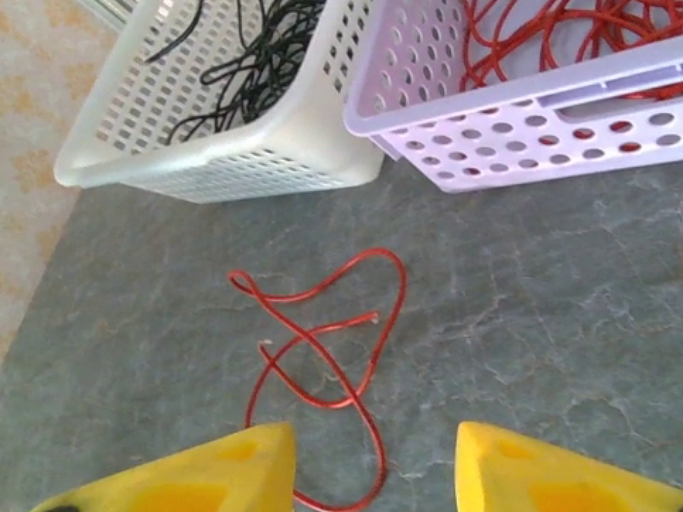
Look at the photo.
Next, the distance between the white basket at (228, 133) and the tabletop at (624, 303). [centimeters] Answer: 19.4 cm.
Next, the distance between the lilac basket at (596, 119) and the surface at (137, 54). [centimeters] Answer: 37.5 cm.
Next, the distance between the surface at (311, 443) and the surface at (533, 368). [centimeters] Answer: 12.5 cm.
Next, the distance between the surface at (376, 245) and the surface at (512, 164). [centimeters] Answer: 9.8 cm.
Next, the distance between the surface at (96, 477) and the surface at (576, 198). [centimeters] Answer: 36.5 cm.
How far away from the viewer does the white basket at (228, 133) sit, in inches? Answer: 10.5 in.
